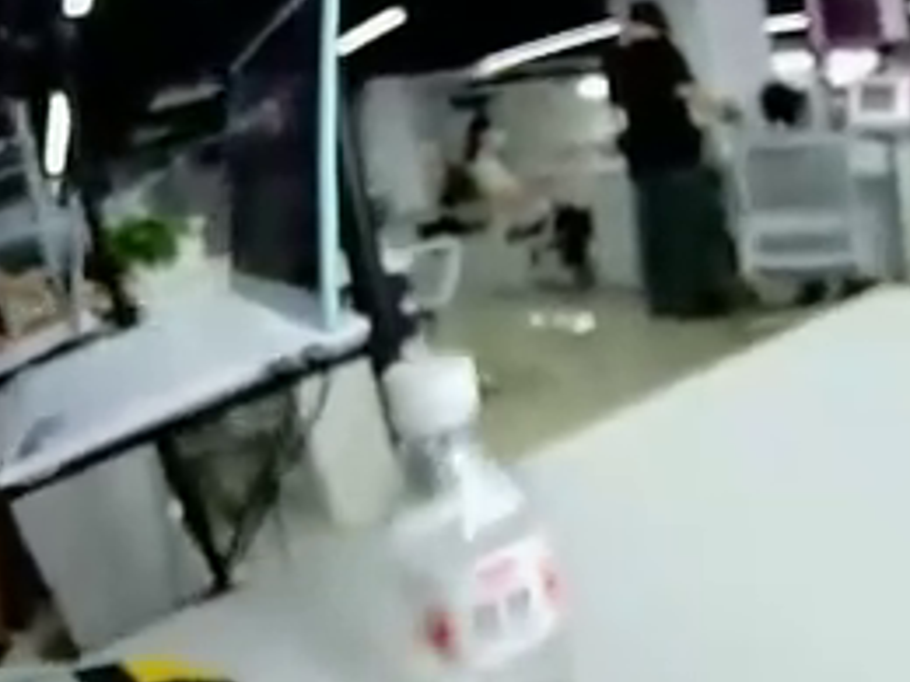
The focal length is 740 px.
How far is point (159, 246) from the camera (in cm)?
247.4
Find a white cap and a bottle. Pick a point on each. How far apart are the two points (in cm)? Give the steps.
White cap: pixel (432, 389), depth: about 25.0 cm
Bottle: pixel (470, 554), depth: about 26.0 cm
Difference across the image: about 5.9 cm
Depth difference = 26.0 - 25.0 = 1.0 cm
Total distance = sqrt(difference across the image^2 + depth difference^2) = sqrt(5.9^2 + 1.0^2) = 6.0 cm
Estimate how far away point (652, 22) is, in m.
3.12
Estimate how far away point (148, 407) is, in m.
0.42
